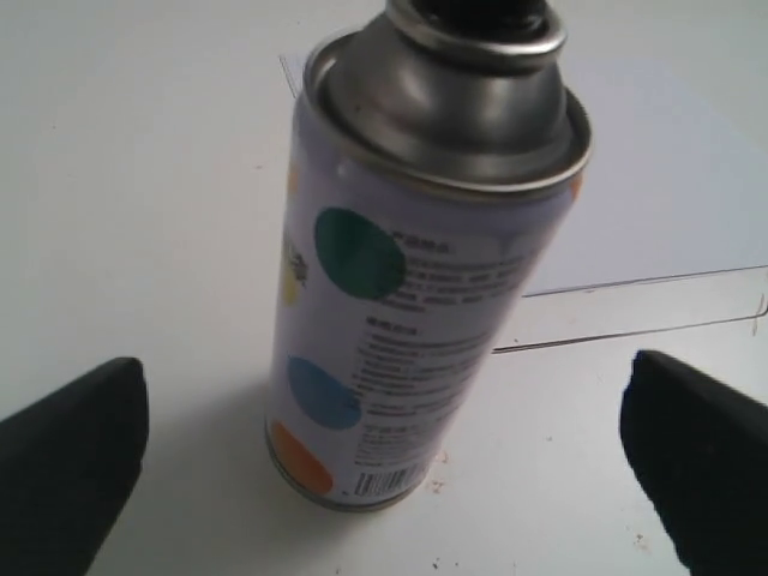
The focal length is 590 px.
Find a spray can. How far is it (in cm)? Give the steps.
Pixel: (408, 301)
Edges: (284, 241), (536, 262)
Apparent size = sqrt((536 - 284)^2 + (262 - 241)^2) = 253 px
Actual size: about 5.4 cm
Distance from the camera = focal length * actual size / apparent size = 590 * 5.4 / 253 = 12.6 cm
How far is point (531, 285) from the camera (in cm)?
27.8
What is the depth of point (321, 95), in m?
0.109
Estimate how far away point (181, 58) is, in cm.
35.6
